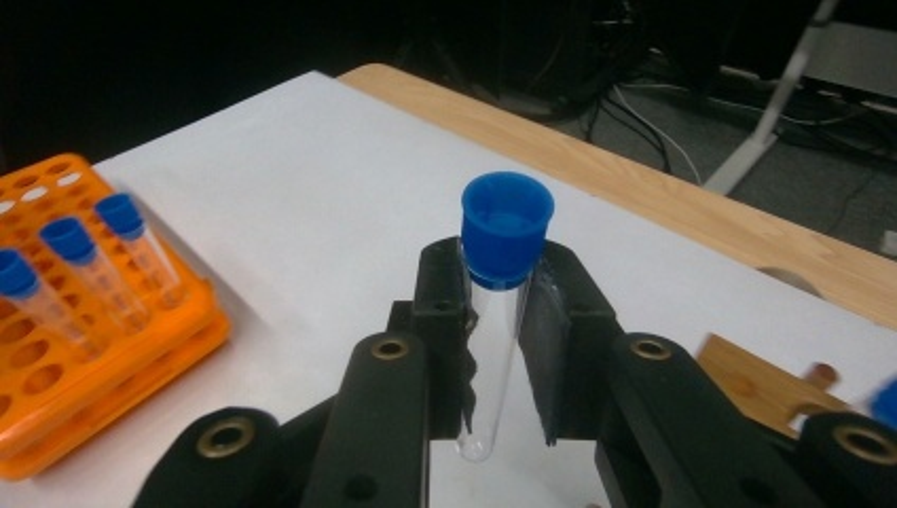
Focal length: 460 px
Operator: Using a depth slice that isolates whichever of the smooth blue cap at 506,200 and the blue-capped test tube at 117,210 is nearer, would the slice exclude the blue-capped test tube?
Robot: Yes.
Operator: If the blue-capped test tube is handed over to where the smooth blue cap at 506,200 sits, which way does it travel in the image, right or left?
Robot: Right.
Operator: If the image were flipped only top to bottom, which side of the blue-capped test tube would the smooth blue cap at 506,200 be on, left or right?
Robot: Right.
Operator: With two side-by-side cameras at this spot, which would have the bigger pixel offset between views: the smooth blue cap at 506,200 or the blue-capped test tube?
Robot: The smooth blue cap.
